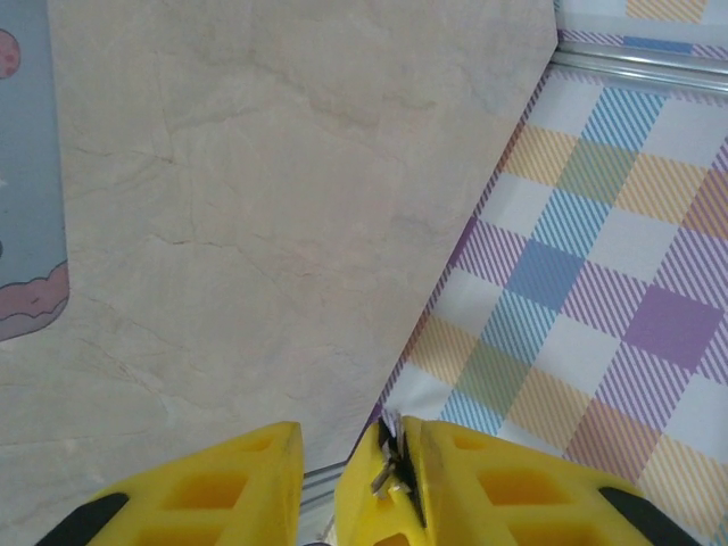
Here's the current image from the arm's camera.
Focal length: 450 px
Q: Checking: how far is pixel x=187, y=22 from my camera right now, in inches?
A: 9.3 in
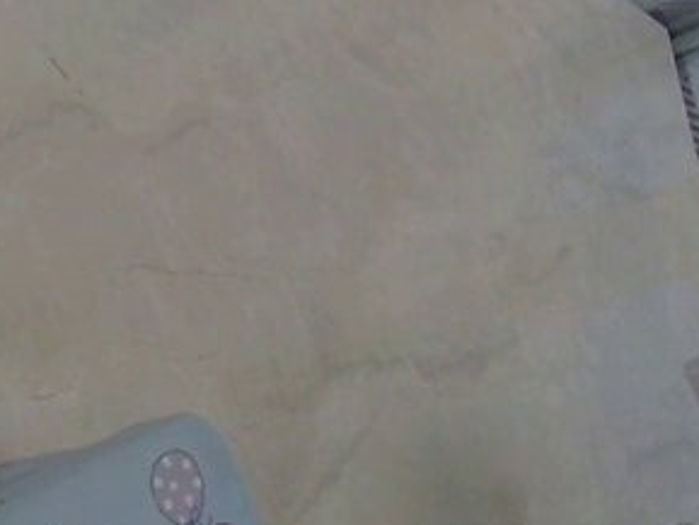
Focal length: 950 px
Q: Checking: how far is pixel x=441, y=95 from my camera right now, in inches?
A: 20.5 in
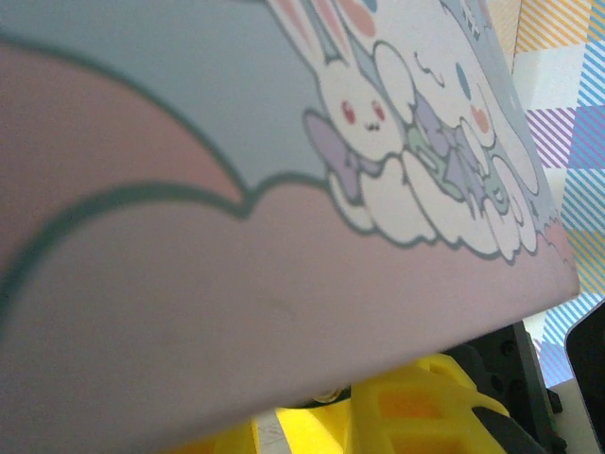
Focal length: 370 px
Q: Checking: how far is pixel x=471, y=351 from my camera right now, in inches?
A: 5.3 in
